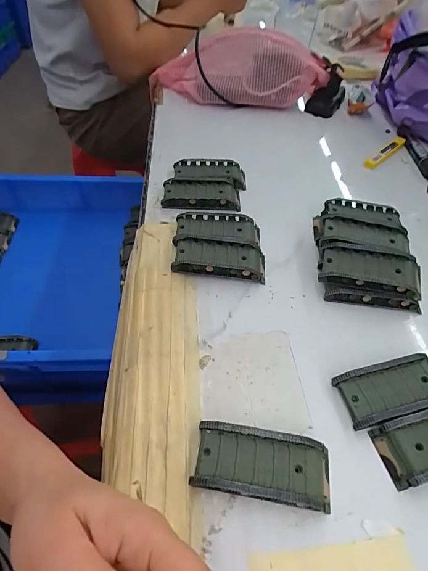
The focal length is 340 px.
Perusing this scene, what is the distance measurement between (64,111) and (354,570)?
1034 millimetres

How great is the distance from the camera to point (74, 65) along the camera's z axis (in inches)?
31.52

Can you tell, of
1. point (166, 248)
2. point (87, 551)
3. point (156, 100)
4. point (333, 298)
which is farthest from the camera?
point (156, 100)

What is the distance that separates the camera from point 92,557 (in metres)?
0.155

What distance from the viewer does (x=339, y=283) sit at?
0.347 m

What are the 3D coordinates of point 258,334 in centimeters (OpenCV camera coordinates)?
(4.2, 4.7, 32.7)

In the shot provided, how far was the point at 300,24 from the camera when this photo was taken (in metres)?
0.915

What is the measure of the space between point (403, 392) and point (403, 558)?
113 millimetres

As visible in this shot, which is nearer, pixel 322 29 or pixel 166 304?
pixel 166 304

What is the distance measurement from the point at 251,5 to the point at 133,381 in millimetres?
1164

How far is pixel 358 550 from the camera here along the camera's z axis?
22.6 cm

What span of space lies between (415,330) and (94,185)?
55.6 centimetres

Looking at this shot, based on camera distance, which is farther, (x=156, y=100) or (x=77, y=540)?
(x=156, y=100)

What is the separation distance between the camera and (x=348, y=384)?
288mm

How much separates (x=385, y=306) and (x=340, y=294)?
0.160 ft

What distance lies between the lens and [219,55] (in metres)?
0.635

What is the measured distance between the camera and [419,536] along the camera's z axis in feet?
0.766

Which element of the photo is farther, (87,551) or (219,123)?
(219,123)

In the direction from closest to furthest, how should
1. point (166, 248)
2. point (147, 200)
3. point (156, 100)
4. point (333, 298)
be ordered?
1. point (333, 298)
2. point (166, 248)
3. point (147, 200)
4. point (156, 100)

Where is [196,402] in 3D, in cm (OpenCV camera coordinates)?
(-1.4, 9.5, 28.0)

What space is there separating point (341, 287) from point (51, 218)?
0.559 meters

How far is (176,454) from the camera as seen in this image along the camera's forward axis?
25.3 centimetres

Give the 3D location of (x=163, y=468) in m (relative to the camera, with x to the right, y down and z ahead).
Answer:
(-0.036, 0.132, 0.248)
